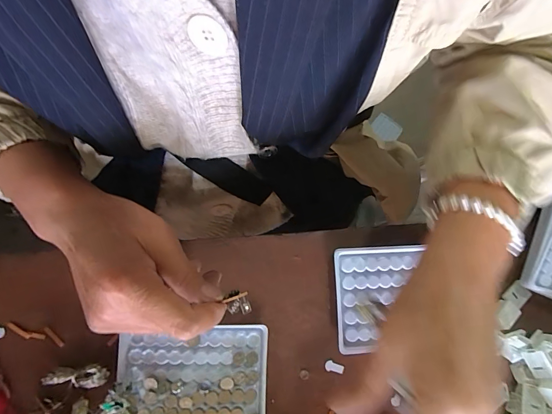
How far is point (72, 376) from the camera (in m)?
0.275
